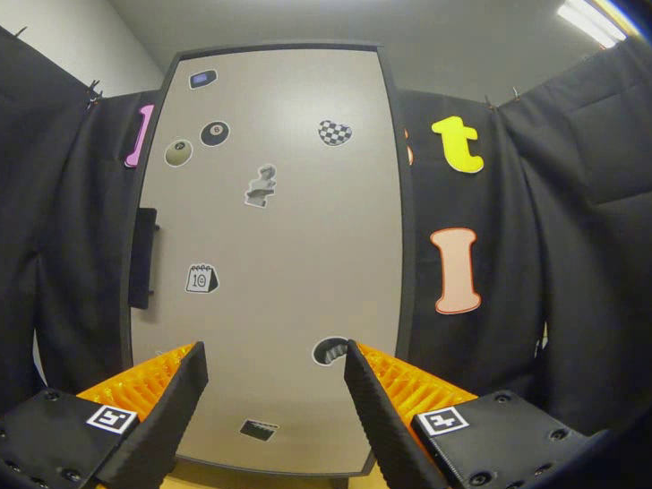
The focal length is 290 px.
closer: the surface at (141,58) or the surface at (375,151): surface at (375,151)
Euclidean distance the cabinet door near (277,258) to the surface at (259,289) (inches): 1.9
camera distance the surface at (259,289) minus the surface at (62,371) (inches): -9.1
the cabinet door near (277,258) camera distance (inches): 13.3
